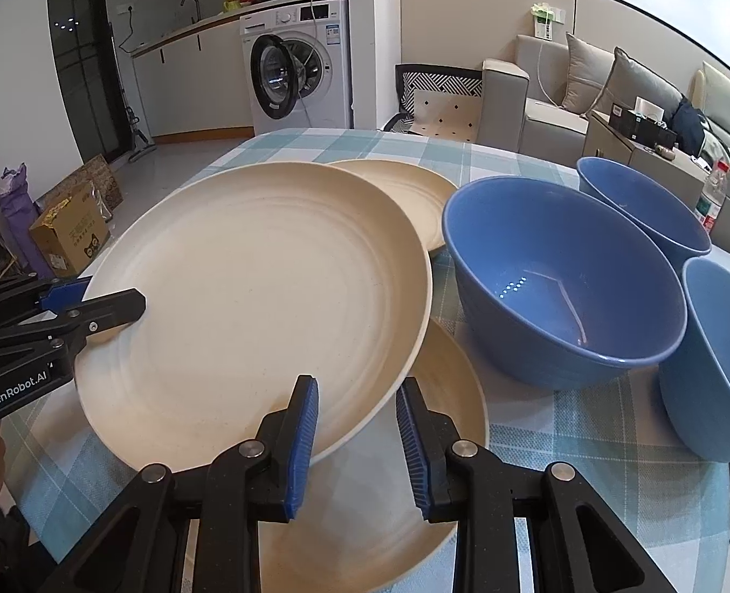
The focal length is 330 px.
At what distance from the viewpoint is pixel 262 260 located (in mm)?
180

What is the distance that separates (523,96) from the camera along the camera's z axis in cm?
100.7

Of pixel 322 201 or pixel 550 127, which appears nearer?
pixel 322 201

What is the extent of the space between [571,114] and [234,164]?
5.233ft

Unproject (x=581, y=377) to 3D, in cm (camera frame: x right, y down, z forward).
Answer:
(10.5, 3.8, 13.1)

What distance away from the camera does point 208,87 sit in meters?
1.658

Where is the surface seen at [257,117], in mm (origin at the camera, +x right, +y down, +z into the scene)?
(-609, -1037, 1636)

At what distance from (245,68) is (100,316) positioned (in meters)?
2.033

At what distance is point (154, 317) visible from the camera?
16.0cm

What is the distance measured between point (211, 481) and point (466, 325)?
201mm

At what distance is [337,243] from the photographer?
0.594 feet

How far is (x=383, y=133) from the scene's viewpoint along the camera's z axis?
0.525 m

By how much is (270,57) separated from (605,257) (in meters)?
1.757

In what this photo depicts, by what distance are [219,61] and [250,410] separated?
2201mm

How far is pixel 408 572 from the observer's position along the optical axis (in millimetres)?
97

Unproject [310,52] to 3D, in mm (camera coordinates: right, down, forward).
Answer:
(-260, -1213, 1294)

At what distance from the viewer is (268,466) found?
0.237ft

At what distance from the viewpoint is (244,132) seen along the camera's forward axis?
187.0 centimetres

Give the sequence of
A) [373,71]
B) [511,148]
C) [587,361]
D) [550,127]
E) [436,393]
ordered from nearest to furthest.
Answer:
[587,361]
[436,393]
[550,127]
[511,148]
[373,71]

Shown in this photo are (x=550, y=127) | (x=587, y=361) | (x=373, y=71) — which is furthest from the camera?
(x=373, y=71)

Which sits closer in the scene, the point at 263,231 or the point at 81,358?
the point at 81,358

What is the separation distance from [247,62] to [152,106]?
43.81 inches

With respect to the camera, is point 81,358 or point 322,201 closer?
point 81,358
